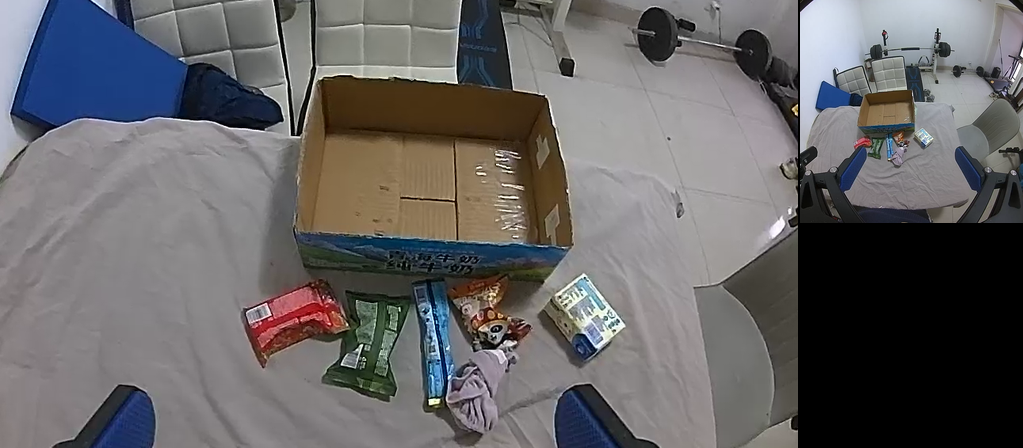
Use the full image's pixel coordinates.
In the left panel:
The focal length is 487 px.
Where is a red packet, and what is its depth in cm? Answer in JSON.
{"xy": [294, 321], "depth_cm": 57.8}
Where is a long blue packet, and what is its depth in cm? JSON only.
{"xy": [433, 344], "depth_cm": 57.2}
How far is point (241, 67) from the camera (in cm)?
118.5
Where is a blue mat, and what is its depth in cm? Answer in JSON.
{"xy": [88, 64], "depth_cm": 81.6}
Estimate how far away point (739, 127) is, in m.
1.792
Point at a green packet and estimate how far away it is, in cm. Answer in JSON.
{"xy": [367, 342], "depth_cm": 57.6}
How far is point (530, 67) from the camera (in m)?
1.911
